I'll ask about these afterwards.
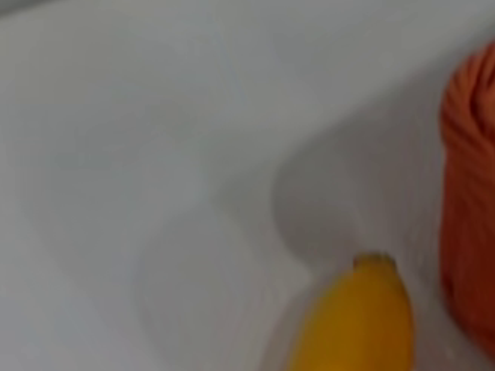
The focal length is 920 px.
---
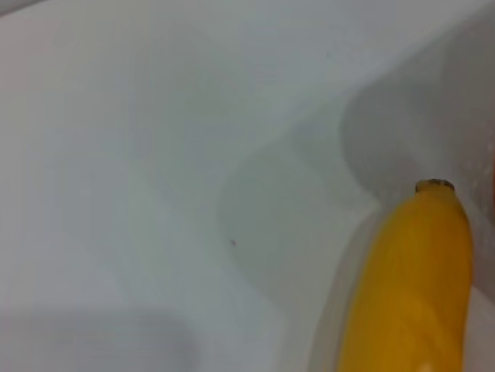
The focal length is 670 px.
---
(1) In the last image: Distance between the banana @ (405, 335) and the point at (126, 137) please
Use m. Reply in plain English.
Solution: 0.14 metres or so.
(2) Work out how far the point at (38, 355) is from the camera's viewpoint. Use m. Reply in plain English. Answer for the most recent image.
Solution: That's 0.22 metres.
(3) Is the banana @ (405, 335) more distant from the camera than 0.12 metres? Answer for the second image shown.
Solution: Yes
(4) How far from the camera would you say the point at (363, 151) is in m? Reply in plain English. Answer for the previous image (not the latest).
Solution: That's 0.37 metres.
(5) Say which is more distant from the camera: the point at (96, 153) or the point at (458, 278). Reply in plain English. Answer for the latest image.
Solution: The point at (96, 153), it's more distant.
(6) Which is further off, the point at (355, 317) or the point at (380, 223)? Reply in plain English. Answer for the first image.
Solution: It would be the point at (380, 223).
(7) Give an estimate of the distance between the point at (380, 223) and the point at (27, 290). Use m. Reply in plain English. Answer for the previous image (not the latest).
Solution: ~0.14 metres
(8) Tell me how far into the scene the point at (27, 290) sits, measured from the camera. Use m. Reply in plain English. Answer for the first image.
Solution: Roughly 0.30 metres from the viewpoint.
